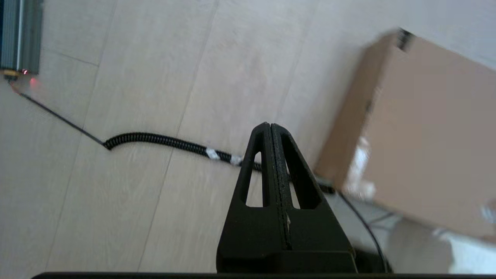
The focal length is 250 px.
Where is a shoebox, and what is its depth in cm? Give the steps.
Position in the image: (430, 131)
Endpoints: (399, 212), (464, 58)
Apparent size = √((464 - 399)² + (212 - 58)²) = 167 px
Real size ≈ 29.8 cm
Distance = focal length · real size / apparent size = 250 · 29.8 / 167 = 44.6 cm
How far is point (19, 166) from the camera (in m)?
0.578
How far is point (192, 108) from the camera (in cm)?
56.7
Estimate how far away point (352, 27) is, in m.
0.518
